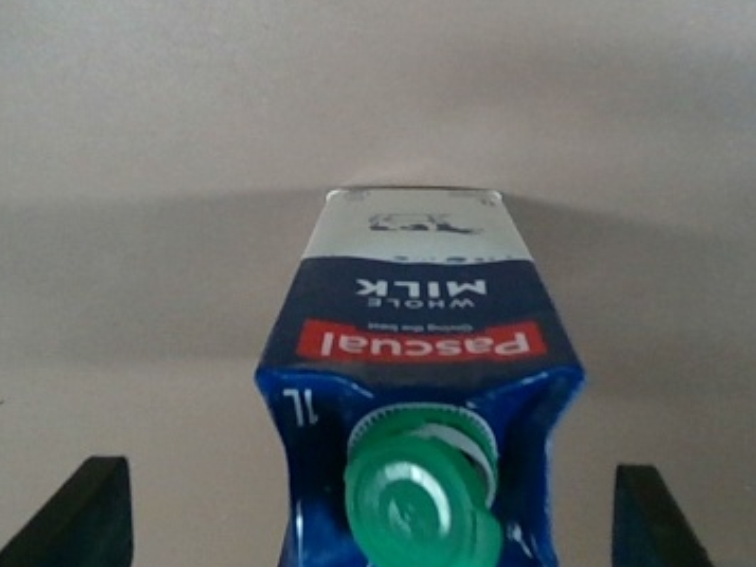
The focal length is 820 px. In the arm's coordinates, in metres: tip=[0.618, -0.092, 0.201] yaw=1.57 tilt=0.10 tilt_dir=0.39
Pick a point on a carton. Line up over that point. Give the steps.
Carton: pixel (416, 510)
Where the gripper would land: (374, 509)
Offset right in the picture ≈ 0.008 m
Offset up in the picture ≈ 0.006 m
Picture right, in the arm's axes = (cos(yaw), sin(yaw)) = (cos(1.57), sin(1.57)) = (0.001, 1.000)
Picture up, in the arm's axes = (-sin(yaw), cos(yaw)) = (-1.000, 0.001)
Move = offset right × picture right + offset up × picture up = 0.008 × (0.001, 1.000) + 0.006 × (-1.000, 0.001) = (-0.006, 0.008) m
New position = tip + move = (0.618, -0.092) + (-0.006, 0.008) = (0.612, -0.084) m
Distance to move = √((-0.006)² + 0.008²) = 0.010 m
Already lined up (within 0.02 m)? 0.010 < 0.02, so yes
